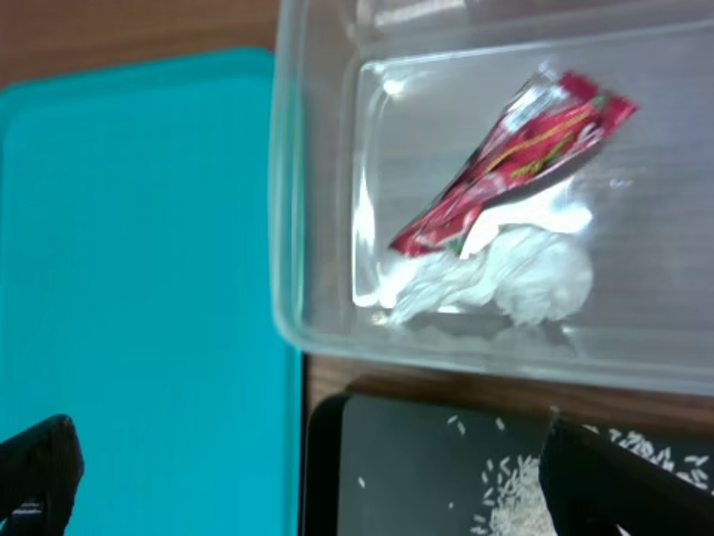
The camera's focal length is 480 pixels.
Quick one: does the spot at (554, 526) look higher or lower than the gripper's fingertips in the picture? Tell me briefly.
The spot at (554, 526) is lower in the picture.
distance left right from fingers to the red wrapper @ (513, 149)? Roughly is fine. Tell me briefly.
Maybe 4 inches right.
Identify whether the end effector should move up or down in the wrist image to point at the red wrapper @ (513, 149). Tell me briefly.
Head up to aim at the red wrapper @ (513, 149).
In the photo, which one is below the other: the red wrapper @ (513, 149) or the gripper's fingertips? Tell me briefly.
The gripper's fingertips appear below the red wrapper @ (513, 149) in the photo.
